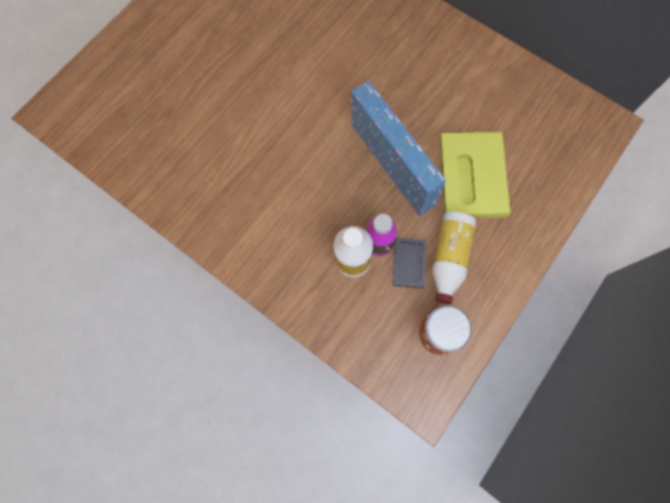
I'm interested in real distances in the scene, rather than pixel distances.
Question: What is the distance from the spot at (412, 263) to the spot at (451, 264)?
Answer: 0.083 m

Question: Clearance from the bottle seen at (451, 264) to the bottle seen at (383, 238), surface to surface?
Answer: 0.079 m

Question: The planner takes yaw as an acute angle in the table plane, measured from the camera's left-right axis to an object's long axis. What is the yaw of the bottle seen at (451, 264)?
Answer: 76 deg

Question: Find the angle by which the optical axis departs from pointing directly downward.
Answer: 14 deg

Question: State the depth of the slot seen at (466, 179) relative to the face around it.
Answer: 0.022 m

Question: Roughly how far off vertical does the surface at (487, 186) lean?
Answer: 90 deg

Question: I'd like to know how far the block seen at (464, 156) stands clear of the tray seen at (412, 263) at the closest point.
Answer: 0.062 m

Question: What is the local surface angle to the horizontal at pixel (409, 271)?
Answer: 0 deg

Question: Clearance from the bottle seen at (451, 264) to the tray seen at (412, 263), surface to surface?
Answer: 0.014 m

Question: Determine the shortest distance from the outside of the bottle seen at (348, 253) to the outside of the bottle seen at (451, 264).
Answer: 0.113 m

